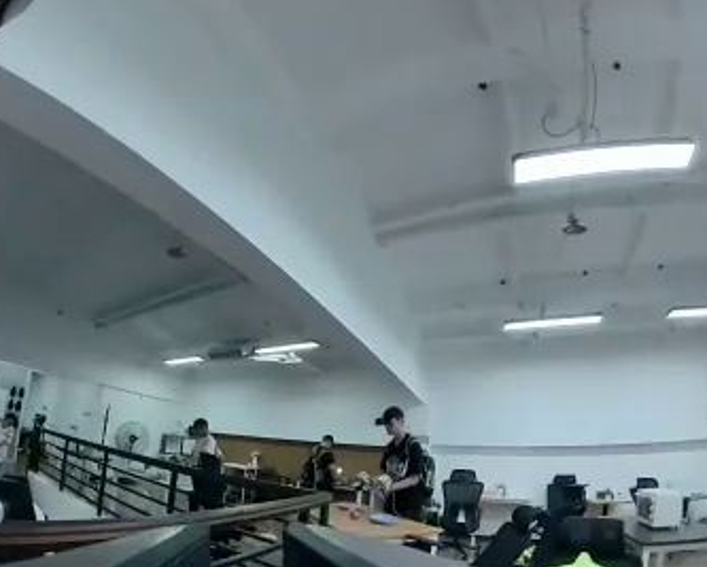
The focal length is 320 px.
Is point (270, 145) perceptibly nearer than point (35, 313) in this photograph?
Yes

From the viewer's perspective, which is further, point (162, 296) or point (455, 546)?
point (162, 296)

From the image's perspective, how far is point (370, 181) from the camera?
3056 mm

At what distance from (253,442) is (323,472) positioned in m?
2.138

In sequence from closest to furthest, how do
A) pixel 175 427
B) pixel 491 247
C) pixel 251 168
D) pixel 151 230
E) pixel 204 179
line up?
pixel 204 179
pixel 251 168
pixel 151 230
pixel 491 247
pixel 175 427

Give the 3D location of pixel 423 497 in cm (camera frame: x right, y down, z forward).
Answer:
(72.9, 178.9, 247.7)

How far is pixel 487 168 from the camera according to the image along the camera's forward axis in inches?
114.61

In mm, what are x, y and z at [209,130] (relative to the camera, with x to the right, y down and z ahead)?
(-587, -715, 1333)

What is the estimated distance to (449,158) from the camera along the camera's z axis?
2.840 metres

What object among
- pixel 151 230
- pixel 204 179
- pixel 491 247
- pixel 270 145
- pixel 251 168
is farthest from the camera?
pixel 491 247

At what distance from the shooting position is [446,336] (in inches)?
203.19

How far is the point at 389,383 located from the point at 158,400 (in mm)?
4717

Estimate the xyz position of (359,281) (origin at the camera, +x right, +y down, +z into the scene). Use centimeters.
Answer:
(5.4, -1.9, 280.4)

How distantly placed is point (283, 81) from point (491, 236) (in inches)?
98.59

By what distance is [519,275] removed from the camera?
4.142m

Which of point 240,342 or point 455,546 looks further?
point 240,342

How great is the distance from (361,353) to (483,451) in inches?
126.82

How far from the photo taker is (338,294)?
2277mm

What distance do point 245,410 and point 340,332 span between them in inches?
184.29

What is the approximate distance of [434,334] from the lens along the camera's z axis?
204.50 inches

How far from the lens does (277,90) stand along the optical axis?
2.145 meters

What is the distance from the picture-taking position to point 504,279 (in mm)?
4235

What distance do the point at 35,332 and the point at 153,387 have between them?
262.1cm
